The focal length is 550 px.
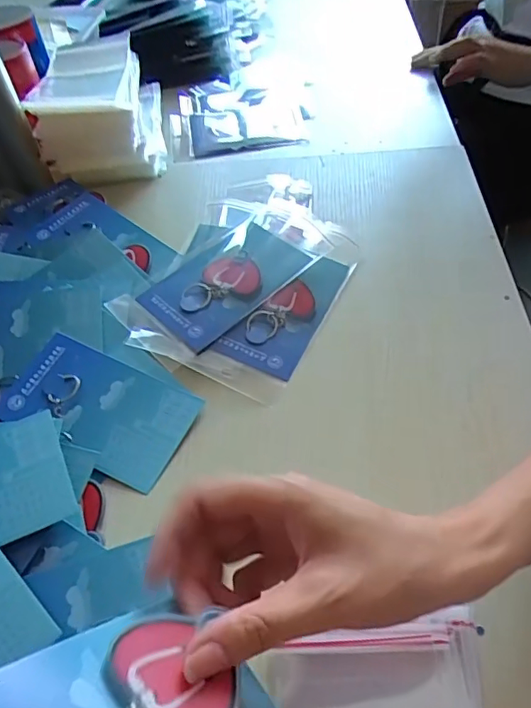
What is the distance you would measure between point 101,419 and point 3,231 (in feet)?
0.865

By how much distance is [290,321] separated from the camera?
45.7cm

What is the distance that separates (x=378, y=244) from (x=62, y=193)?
333 millimetres

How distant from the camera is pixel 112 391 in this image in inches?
16.52

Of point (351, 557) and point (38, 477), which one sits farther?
point (38, 477)

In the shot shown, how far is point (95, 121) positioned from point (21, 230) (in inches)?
5.49

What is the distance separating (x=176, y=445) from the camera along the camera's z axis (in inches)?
15.52

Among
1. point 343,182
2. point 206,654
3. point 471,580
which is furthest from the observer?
point 343,182

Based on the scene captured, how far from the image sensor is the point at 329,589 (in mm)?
216

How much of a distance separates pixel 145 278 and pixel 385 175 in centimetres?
30.0

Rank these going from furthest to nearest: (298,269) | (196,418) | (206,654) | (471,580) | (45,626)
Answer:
(298,269) → (196,418) → (45,626) → (471,580) → (206,654)

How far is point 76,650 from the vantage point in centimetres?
20.4

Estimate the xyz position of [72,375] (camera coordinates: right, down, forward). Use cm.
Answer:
(-14.7, 1.7, 42.4)

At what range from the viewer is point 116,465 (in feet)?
1.272

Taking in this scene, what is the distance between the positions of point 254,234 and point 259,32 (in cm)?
72.5

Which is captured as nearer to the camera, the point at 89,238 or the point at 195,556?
the point at 195,556

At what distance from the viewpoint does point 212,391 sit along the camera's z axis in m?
0.418

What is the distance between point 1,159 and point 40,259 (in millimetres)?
165

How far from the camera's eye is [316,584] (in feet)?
0.717

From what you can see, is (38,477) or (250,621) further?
(38,477)

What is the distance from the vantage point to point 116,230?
1.747 feet

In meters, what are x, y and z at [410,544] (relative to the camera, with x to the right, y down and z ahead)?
(0.060, 0.079, 0.230)

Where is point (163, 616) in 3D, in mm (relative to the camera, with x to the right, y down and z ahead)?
(-41, 105, 222)
